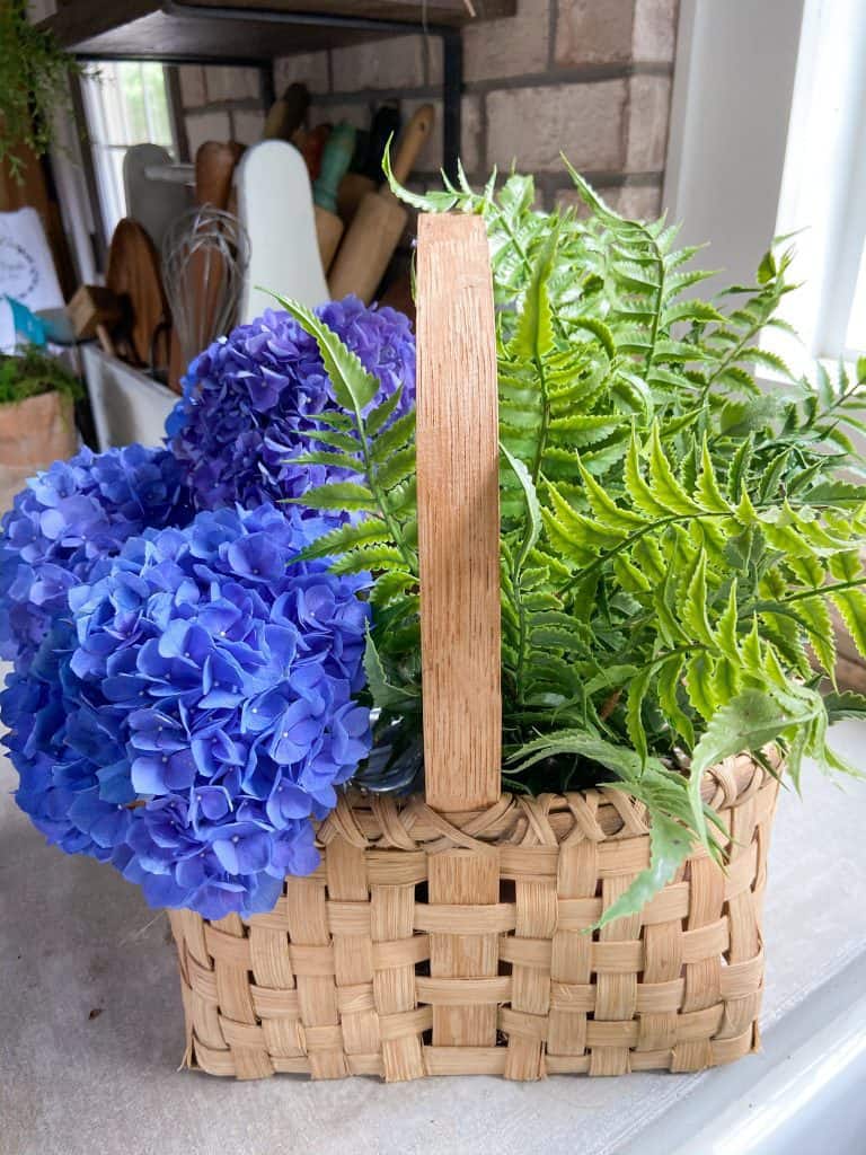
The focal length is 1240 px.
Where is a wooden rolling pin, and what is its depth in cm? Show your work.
Position in the image: (379, 222)
Edges: (344, 296), (430, 104)
Apparent size = sqrt((430 - 344)^2 + (296 - 104)^2) = 210 px
Real size: about 20.9 cm
Distance = focal length * real size / apparent size = 1240 * 20.9 / 210 = 123.4 cm
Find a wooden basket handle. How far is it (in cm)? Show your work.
Position in the image: (458, 516)
Edges: (458, 214), (462, 807)
Apparent size = sqrt((462 - 458)^2 + (807 - 214)^2) = 593 px
Real size: about 27.9 cm
Distance = focal length * real size / apparent size = 1240 * 27.9 / 593 = 58.3 cm
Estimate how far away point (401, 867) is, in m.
0.639
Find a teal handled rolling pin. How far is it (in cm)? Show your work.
Position in the image: (329, 191)
Edges: (325, 271), (341, 122)
Apparent size = sqrt((341 - 325)^2 + (271 - 122)^2) = 150 px
Real size: about 15.3 cm
Distance = focal length * real size / apparent size = 1240 * 15.3 / 150 = 126.5 cm
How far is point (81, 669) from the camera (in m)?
0.612
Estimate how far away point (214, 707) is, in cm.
60.0
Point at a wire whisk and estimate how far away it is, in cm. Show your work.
Position in the image: (203, 275)
Edges: (188, 364), (211, 204)
Apparent size = sqrt((211 - 188)^2 + (364 - 204)^2) = 162 px
Real size: about 16.7 cm
Distance = focal length * real size / apparent size = 1240 * 16.7 / 162 = 127.8 cm
